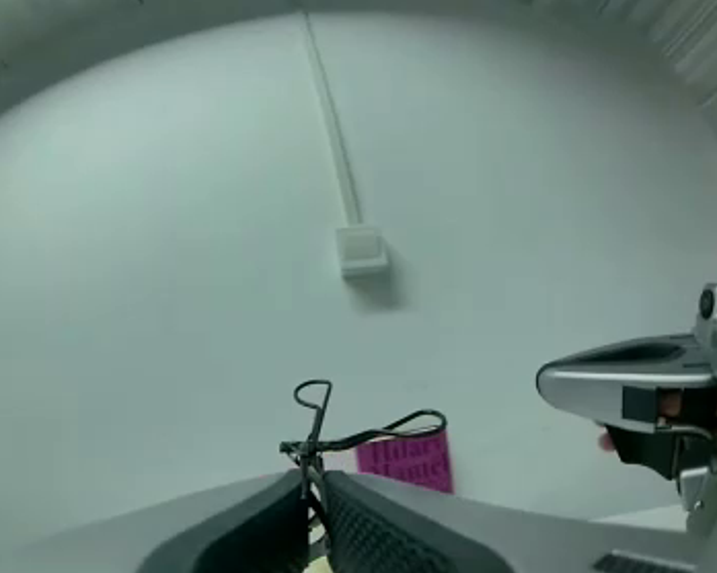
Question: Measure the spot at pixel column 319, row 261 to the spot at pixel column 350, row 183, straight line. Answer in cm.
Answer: about 18 cm

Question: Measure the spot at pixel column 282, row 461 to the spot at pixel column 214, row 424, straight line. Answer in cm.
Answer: about 14 cm

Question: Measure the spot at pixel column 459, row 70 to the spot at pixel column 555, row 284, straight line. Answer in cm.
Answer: about 62 cm

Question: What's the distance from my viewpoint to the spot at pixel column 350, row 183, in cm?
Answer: about 64 cm

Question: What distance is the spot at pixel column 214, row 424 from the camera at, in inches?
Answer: about 19 in

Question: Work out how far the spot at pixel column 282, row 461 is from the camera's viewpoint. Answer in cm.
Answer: about 49 cm

